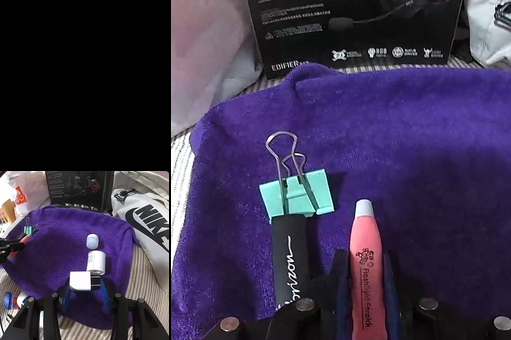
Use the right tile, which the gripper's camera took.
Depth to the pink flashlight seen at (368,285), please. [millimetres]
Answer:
That's 105 millimetres.
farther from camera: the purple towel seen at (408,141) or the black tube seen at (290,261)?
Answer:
The purple towel is deeper.
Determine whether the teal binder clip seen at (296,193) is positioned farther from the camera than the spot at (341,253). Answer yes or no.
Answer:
Yes.
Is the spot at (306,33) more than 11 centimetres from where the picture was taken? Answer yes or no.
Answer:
Yes.
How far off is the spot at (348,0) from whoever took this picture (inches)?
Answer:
Roughly 7.5 inches.
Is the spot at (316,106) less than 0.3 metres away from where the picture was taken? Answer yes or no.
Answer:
Yes.
